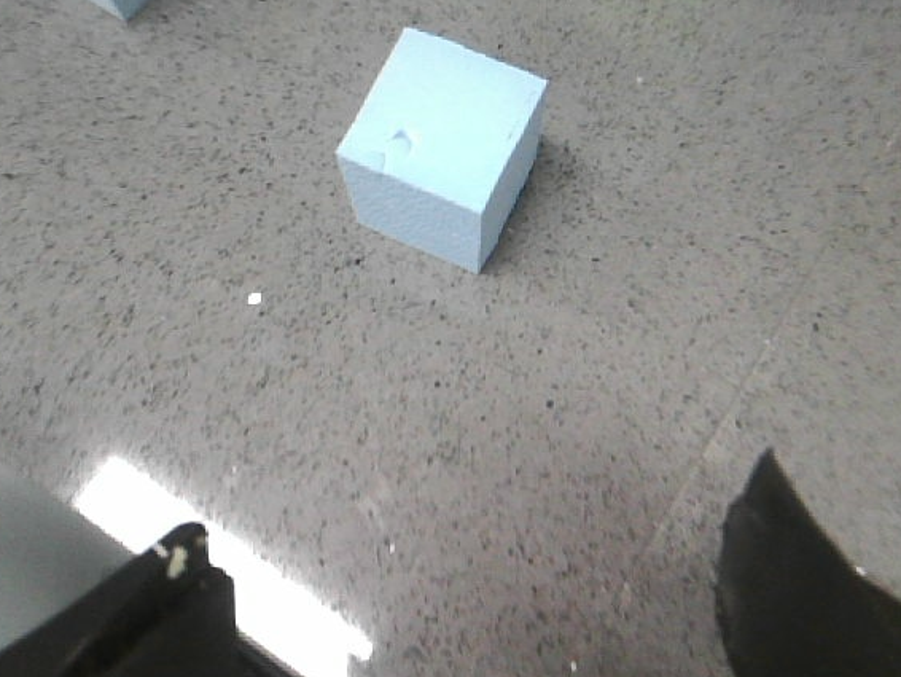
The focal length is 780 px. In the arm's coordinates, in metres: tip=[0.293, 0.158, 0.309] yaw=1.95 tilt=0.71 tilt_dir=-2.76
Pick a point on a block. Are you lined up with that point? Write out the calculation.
Block: pixel (436, 152)
Going straight down, the gripper lands at: (476, 618)
Error right in the picture: about -0.011 m
Error up in the picture: about 0.159 m
Picture right, in the arm's axes = (cos(yaw), sin(yaw)) = (cos(1.95), sin(1.95)) = (-0.370, 0.929)
Picture up, in the arm's axes = (-sin(yaw), cos(yaw)) = (-0.929, -0.370)
Move = error right * picture right + error up * picture up = -0.011 * (-0.370, 0.929) + 0.159 * (-0.929, -0.370) = (-0.144, -0.069) m
Goal = tip + move = (0.293, 0.158) + (-0.144, -0.069) = (0.149, 0.089) m
Length of the move = sqrt((-0.144)^2 + (-0.069)^2) = 0.160 m
Lined up (within 0.02 m)? 0.160 >= 0.02, so no
